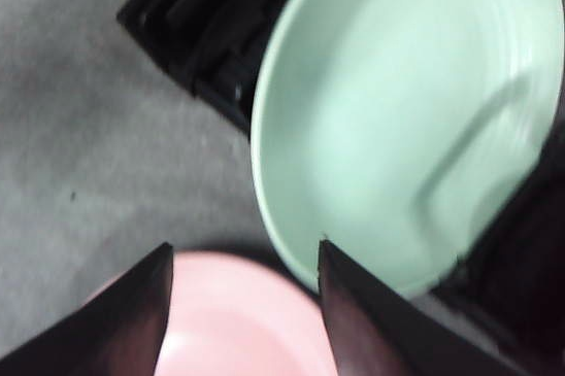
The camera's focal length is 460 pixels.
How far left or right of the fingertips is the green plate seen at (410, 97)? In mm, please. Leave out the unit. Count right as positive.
+91

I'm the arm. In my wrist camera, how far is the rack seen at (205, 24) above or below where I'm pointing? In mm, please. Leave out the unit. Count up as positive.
+34

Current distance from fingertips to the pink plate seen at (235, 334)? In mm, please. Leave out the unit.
197

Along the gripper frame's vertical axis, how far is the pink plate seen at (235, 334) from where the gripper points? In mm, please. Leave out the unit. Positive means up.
-148

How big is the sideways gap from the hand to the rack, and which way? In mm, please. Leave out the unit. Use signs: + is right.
-26

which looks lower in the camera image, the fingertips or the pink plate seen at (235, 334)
The pink plate seen at (235, 334).

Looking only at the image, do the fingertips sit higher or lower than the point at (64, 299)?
Higher.

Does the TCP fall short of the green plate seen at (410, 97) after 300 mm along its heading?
No.

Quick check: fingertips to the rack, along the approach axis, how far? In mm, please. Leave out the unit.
226

